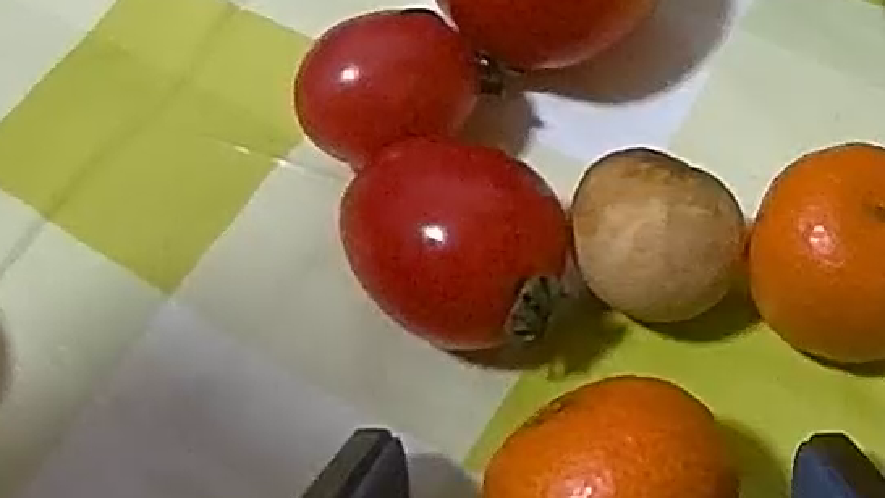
If this photo were cropped to just its left half, would most of the brown longan survive the crop? Answer in JSON.
=> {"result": "no"}
If I pad the canvas so the brown longan ends up centred, which side needs no padding, right or left? Answer in JSON.
=> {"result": "left"}
